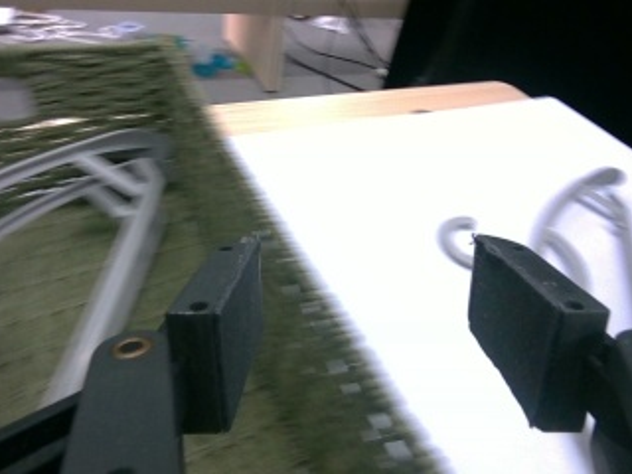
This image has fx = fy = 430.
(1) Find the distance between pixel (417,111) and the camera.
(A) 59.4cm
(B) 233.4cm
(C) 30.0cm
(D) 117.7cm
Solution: A
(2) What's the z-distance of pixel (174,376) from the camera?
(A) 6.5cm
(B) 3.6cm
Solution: A
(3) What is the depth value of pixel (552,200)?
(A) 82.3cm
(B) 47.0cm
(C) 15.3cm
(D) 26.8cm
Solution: B
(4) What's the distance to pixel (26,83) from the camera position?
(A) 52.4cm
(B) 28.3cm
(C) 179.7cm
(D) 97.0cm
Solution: B
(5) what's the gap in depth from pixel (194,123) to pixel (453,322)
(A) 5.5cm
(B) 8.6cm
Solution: A
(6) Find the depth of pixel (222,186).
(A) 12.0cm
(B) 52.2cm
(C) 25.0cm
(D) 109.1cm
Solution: C
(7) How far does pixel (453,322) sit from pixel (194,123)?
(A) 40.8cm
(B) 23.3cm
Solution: B
